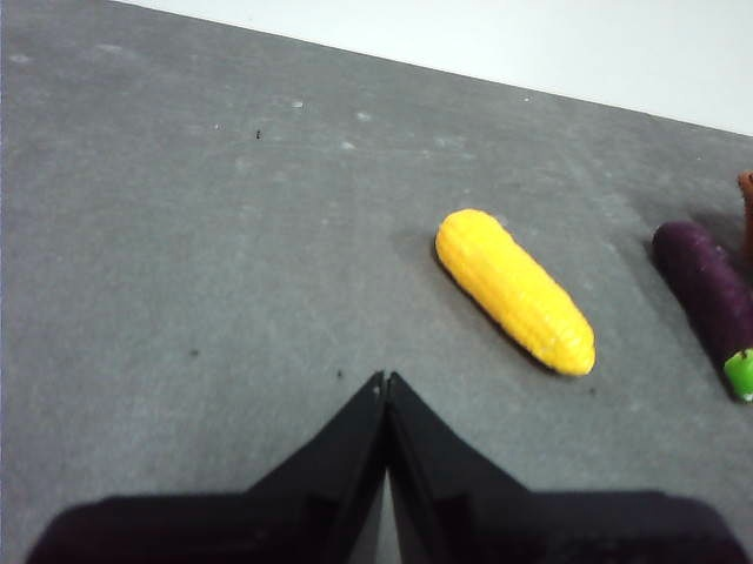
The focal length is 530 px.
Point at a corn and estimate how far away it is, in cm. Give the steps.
Position in the image: (514, 290)
Edge pixels: (444, 218), (591, 369)
Size in the image = sqrt((591 - 444)^2 + (369 - 218)^2) = 211 px
True size ≈ 13.3 cm
Distance from the camera = focal length * true size / size in the image = 530 * 13.3 / 211 = 33.4 cm
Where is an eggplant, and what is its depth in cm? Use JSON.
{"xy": [712, 297], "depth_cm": 36.9}
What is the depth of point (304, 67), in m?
0.604
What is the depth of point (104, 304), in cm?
27.5
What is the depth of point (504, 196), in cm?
46.8
